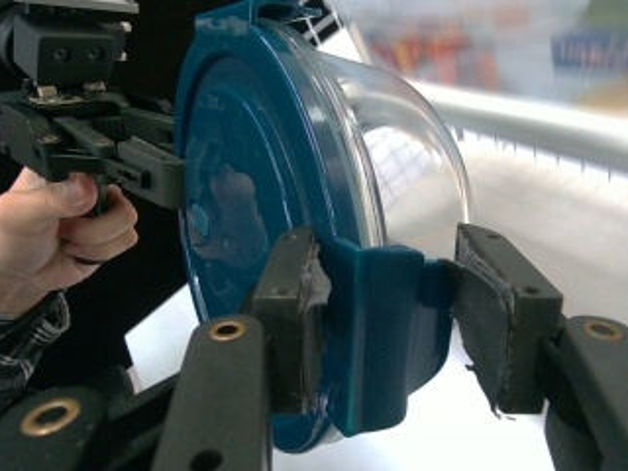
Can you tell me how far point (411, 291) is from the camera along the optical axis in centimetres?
9.0

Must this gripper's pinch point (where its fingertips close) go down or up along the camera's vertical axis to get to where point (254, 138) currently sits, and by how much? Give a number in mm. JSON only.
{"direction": "up", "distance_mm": 36}

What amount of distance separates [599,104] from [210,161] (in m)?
0.150

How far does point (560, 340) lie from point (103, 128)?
0.259 m

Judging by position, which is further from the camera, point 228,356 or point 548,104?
point 548,104

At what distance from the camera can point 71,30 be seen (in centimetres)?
23.6

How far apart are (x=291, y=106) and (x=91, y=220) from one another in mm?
217

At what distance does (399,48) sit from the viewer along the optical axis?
21.9 cm

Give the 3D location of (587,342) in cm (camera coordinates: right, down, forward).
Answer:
(4.2, 1.7, 6.2)

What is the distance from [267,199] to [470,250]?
6.4 cm

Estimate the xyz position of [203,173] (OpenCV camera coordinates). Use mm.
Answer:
(-47, -26, 186)

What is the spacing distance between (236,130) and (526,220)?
31.1cm

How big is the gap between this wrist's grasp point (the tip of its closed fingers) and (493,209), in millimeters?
326

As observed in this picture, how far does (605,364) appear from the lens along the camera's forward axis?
57mm

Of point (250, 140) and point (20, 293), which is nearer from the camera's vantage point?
point (250, 140)

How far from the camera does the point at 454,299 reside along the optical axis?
0.096m

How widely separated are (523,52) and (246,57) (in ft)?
0.341

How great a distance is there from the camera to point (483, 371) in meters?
0.080

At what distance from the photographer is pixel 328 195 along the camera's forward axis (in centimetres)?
9.4

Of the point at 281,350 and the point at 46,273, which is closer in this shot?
the point at 281,350

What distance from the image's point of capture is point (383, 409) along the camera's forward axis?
0.095 meters

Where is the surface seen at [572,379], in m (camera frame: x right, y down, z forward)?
(0.039, 0.022, 0.061)

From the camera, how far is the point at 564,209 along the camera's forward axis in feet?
1.169

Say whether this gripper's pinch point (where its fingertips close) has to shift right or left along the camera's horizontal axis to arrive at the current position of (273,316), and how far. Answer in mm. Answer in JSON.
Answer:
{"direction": "left", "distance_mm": 25}

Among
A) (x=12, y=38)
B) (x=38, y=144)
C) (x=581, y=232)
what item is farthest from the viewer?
(x=581, y=232)

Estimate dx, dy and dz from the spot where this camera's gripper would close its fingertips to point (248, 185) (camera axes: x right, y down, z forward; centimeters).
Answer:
(-4.0, -2.3, 3.5)

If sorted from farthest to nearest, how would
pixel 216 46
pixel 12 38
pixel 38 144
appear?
1. pixel 12 38
2. pixel 38 144
3. pixel 216 46
